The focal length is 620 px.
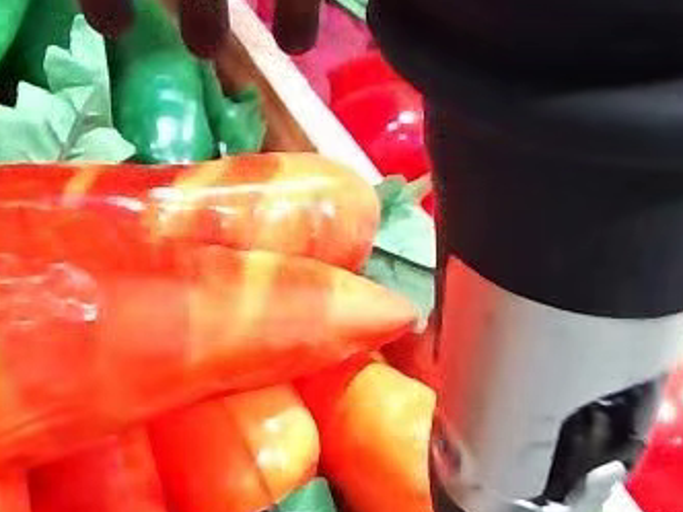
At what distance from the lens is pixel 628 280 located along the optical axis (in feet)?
0.216

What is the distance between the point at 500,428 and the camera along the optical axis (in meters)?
0.082

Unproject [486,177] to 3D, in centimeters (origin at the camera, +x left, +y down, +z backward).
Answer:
(-1.4, -0.8, -6.4)

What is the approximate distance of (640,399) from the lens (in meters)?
0.077

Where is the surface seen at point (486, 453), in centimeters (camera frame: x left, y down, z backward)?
(-1.8, 2.5, -8.5)

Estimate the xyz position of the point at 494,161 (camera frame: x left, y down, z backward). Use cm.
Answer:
(-1.5, -0.9, -6.2)

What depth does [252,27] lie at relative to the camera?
250 mm

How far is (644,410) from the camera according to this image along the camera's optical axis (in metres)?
0.079

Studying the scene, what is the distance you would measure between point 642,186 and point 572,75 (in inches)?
0.50

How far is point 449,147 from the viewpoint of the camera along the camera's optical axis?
0.215 ft

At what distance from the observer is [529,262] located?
0.220 ft

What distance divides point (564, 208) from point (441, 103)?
1.5cm

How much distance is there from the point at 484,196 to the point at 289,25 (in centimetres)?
11.9

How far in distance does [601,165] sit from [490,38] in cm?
1.5

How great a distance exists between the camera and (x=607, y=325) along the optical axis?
7.0cm

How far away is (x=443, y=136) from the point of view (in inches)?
2.57

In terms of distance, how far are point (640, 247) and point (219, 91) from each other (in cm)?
18.4
